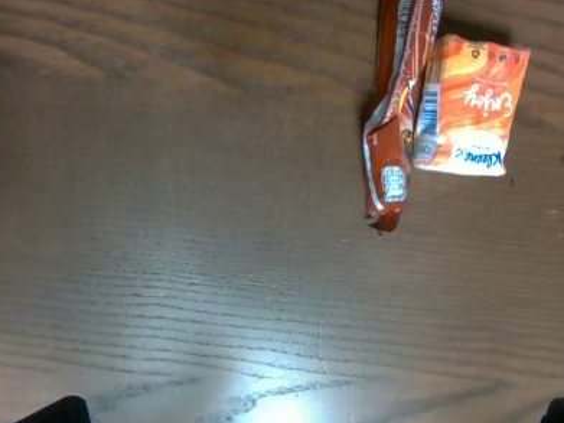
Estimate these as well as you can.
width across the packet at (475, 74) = 5.3cm
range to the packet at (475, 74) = 25.7cm
